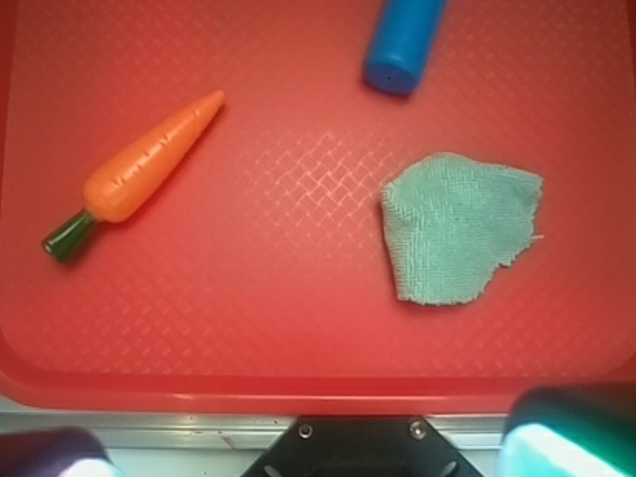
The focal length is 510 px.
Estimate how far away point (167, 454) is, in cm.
27.5
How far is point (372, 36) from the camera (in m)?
0.28
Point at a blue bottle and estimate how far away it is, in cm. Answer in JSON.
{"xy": [407, 3], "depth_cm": 27.5}
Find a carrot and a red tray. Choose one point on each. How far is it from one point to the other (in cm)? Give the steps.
Carrot: at (152, 160), depth ~ 26.7 cm
Red tray: at (313, 353), depth ~ 27.9 cm
Difference in the image plane ~ 13.4 cm
Depth difference = 27.9 - 26.7 = 1.2 cm
Total distance = sqrt(difference in the image plane**2 + depth difference**2) = sqrt(13.4**2 + 1.2**2) = 13.5 cm
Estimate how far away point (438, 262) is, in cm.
26.2
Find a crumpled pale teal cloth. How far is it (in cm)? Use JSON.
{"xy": [455, 226], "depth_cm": 26.1}
